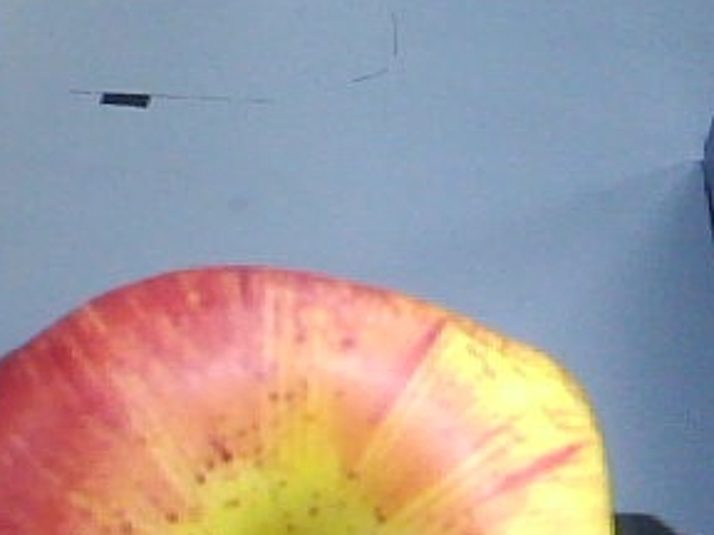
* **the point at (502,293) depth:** 1.38 m.
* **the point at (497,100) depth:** 1.57 m.
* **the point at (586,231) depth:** 1.43 m.
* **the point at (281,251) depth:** 1.35 m.
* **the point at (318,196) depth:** 1.47 m.
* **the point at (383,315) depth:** 0.12 m.
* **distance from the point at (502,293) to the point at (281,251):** 0.25 m.
